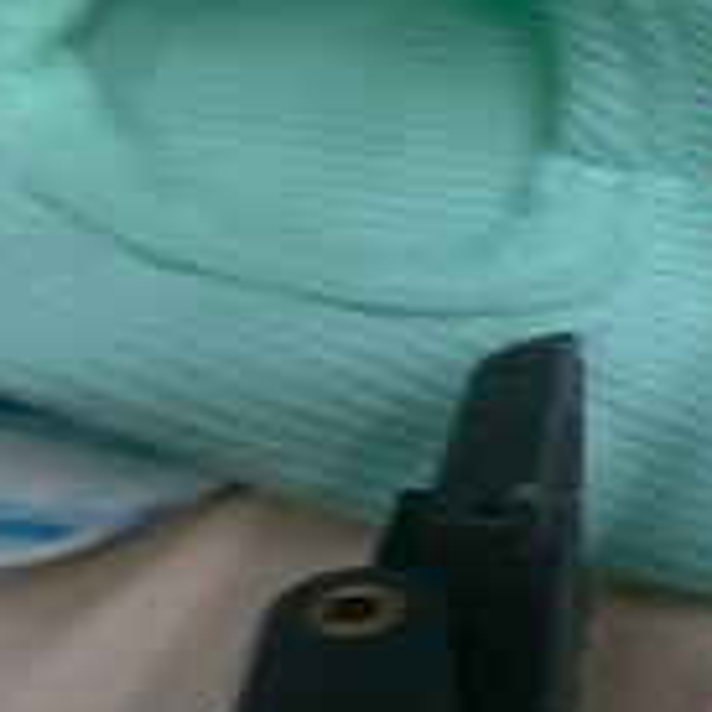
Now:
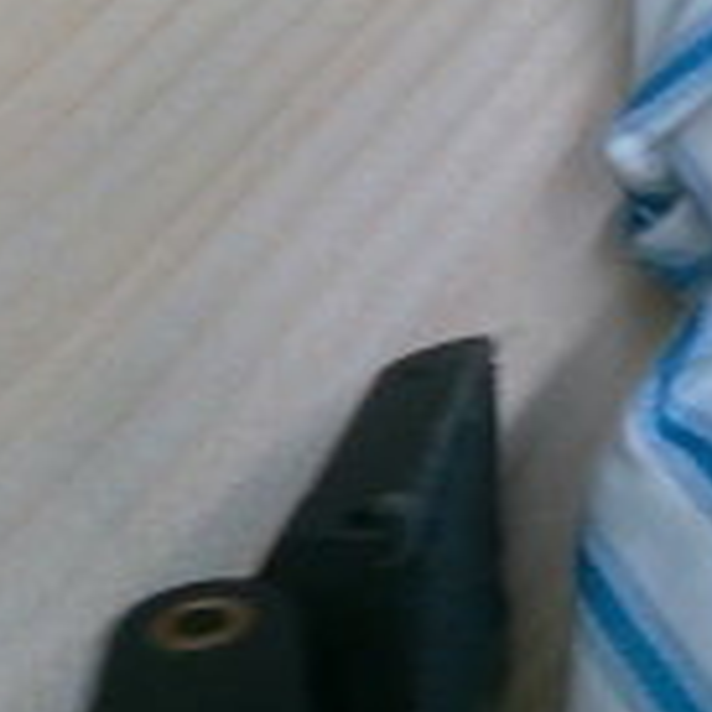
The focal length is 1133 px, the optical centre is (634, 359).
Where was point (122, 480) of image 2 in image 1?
out of view
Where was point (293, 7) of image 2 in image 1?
out of view
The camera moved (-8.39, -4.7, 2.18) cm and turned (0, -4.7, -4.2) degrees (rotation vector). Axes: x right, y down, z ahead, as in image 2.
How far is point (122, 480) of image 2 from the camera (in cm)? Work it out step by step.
Match in image 1: out of view, so can't triangulate
Depth: about 10.9 cm
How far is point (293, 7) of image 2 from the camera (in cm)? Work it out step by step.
Match in image 1: out of view, so can't triangulate
Depth: about 13.0 cm
